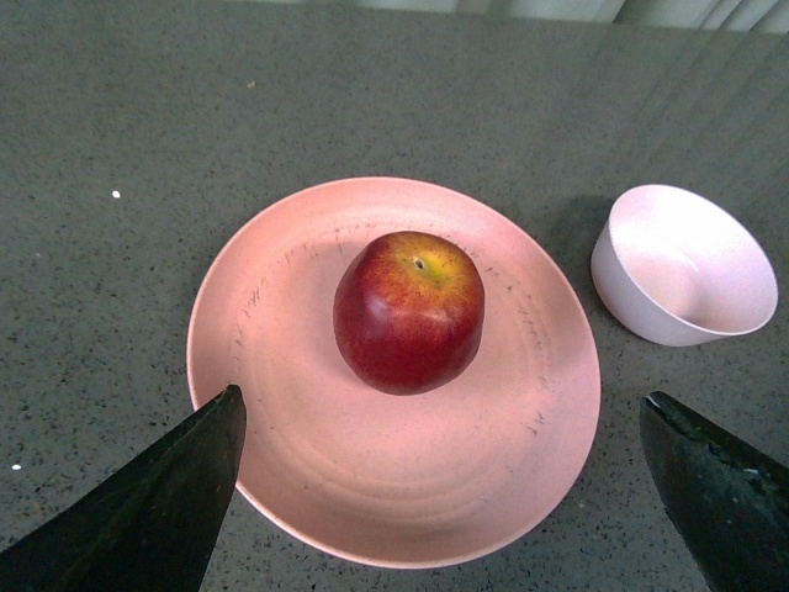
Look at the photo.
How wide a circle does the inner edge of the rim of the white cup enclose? about 111 millimeters
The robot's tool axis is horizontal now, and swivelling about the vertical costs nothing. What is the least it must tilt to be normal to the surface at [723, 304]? about 28°
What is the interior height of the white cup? about 41 millimeters
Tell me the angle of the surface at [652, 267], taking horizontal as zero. about 1°
